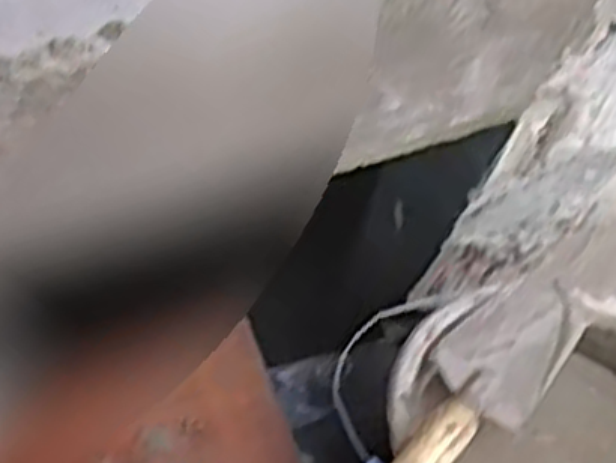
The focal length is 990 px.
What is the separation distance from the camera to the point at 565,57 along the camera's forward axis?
70.0cm

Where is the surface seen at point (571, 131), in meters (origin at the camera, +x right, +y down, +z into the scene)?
(0.210, -0.082, 0.832)

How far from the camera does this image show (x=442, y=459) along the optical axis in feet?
2.59

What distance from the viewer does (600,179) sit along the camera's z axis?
0.96 m

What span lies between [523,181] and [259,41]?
1.336 feet

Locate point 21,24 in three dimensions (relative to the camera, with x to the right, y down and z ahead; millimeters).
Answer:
(-139, -101, 464)

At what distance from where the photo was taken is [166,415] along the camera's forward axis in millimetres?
886

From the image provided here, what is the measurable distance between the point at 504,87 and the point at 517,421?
12.48 inches

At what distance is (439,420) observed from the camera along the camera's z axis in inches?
31.69

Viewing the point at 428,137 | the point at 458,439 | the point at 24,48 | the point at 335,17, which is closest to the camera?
the point at 24,48

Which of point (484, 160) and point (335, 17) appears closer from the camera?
point (335, 17)

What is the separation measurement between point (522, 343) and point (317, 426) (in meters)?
0.22

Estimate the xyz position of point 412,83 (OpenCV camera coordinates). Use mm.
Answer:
(66, -95, 640)

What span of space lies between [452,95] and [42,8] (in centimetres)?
31.3

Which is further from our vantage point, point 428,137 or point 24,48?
point 428,137

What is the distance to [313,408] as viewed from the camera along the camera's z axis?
3.280ft

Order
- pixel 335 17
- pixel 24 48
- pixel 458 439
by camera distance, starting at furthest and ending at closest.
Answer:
pixel 458 439
pixel 335 17
pixel 24 48

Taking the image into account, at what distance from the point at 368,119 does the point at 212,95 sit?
135mm

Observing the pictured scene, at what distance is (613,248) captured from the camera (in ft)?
3.90

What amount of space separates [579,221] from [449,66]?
44.7 cm

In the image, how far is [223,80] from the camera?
0.56 metres

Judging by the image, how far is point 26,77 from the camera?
1.572 ft
